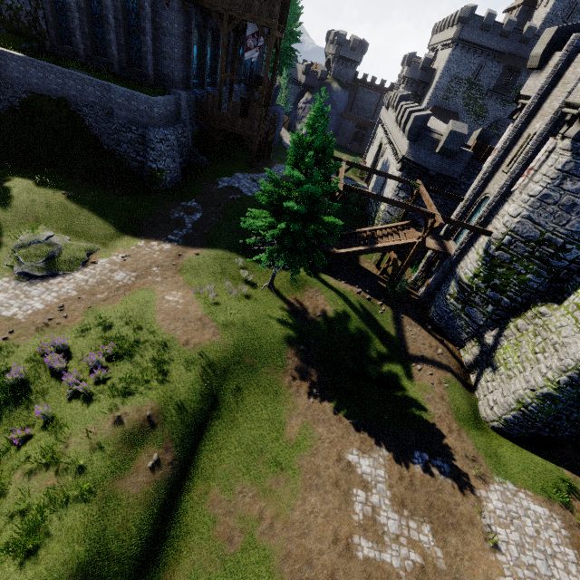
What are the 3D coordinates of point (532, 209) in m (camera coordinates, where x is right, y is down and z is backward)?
(12.81, -4.24, -15.32)

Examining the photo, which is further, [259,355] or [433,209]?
[433,209]

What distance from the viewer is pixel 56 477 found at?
9.14 meters

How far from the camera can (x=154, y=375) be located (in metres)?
12.5

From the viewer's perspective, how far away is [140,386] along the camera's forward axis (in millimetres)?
11930

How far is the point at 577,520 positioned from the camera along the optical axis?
12.3 meters

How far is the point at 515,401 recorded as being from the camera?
14555 mm

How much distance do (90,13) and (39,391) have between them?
28455mm

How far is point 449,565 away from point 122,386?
1388 cm

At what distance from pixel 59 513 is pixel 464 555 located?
13.8 m

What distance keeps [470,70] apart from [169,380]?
2392 inches

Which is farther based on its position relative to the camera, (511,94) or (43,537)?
(511,94)

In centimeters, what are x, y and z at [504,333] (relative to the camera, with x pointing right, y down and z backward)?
(1277, 262, -1728)

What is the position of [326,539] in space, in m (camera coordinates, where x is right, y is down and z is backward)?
(1.31, 8.91, -10.35)

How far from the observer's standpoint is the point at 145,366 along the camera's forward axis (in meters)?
12.9

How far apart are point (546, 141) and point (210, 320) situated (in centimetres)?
2022

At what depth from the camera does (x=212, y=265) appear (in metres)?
19.8

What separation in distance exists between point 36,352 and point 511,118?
2974 cm

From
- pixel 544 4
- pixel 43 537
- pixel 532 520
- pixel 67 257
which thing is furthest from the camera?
pixel 544 4

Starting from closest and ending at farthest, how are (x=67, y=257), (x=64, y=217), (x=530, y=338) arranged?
1. (x=530, y=338)
2. (x=67, y=257)
3. (x=64, y=217)

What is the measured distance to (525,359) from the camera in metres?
15.4

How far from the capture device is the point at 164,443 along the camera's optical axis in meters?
10.8

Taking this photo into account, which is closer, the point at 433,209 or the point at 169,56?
the point at 433,209
